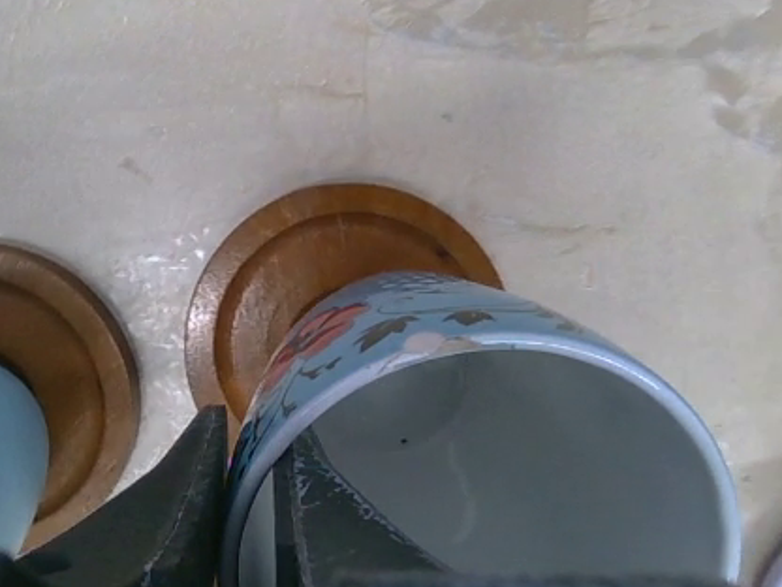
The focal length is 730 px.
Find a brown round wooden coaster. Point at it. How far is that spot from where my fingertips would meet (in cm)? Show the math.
Where the fingertips would meet: pixel (254, 421), depth: about 14.8 cm
Brown round wooden coaster: pixel (326, 236), depth: about 24.0 cm
Ahead = object depth - fingertip depth = 24.0 - 14.8 = 9.2 cm
Right of the fingertips: about 1.8 cm
Down from the fingertips: about -4.5 cm
Total distance = sqrt(ahead^2 + right^2 + down^2) = sqrt(9.2^2 + 1.8^2 + (-4.5)^2) = 10.4 cm
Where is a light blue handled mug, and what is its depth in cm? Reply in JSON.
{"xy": [517, 443], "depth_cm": 18.0}
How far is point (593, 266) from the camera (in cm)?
24.9
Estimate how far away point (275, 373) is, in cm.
13.9
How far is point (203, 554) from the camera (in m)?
0.077
